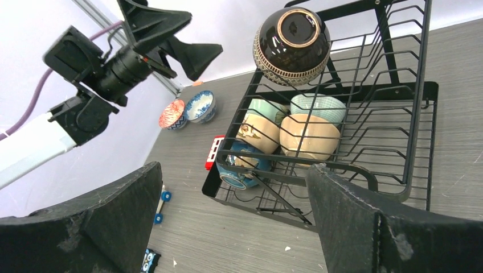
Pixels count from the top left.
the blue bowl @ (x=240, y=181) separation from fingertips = 338 mm
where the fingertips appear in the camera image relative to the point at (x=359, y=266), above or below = Above
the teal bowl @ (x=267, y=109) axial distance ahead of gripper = 302 mm
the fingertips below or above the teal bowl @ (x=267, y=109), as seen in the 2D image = Below
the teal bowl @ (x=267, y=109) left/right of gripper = Right
